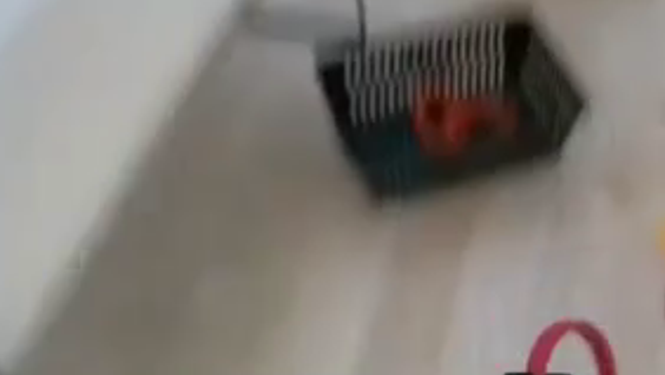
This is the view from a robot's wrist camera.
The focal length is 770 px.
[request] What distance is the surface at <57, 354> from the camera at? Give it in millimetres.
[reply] Roughly 454 mm from the viewpoint.
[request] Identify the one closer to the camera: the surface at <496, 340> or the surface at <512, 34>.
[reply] The surface at <496, 340> is closer to the camera.
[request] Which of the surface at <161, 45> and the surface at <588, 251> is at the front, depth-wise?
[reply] The surface at <161, 45> is the nearer one.
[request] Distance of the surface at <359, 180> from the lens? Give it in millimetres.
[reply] The camera is 516 mm from the surface at <359, 180>.
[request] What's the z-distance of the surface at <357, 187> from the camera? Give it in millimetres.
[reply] Maybe 513 mm.
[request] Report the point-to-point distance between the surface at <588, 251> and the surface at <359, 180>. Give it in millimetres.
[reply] Looks like 158 mm.
